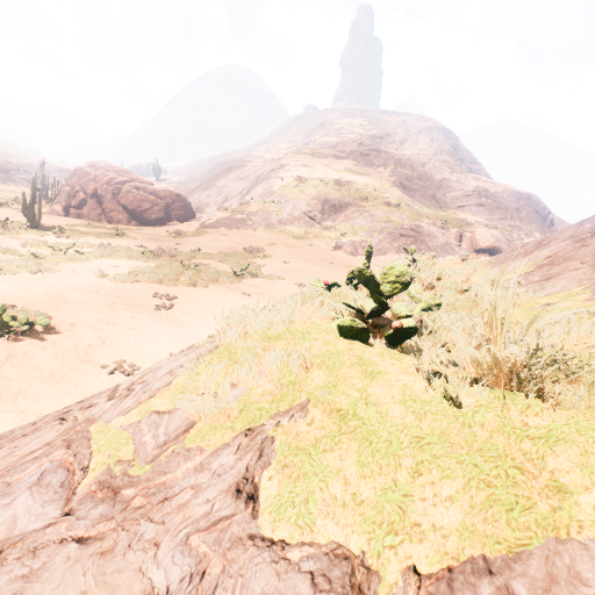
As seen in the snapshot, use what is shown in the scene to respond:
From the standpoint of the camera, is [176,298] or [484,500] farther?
[176,298]

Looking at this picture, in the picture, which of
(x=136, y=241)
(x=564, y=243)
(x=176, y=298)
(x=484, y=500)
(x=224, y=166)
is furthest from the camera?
(x=224, y=166)

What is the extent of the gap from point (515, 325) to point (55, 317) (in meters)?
9.62

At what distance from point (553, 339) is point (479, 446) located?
6.32ft

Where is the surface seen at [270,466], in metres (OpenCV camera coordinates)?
(-0.10, 0.59, 1.33)

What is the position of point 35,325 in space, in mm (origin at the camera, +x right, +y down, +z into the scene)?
(-5974, 630, 8261)

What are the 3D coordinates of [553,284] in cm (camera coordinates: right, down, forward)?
(308, -17, 461)

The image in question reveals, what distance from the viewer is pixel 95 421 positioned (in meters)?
2.06

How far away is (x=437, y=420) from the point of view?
1290mm

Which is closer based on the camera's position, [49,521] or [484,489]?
[484,489]

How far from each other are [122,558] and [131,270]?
49.5ft

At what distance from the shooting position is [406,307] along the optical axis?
2461 mm

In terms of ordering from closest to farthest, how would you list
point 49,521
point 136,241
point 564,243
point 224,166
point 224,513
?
point 224,513 < point 49,521 < point 564,243 < point 136,241 < point 224,166

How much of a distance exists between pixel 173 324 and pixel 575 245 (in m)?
8.49

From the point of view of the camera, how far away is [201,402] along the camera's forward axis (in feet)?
5.46

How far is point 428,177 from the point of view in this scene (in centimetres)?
5599

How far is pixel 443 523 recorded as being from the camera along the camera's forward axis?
3.39ft

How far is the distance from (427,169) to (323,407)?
63.5 meters

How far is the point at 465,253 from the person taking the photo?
35.1m

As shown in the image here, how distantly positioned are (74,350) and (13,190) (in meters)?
65.7

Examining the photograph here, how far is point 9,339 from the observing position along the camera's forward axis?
7412mm

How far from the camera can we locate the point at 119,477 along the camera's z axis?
1.57 meters
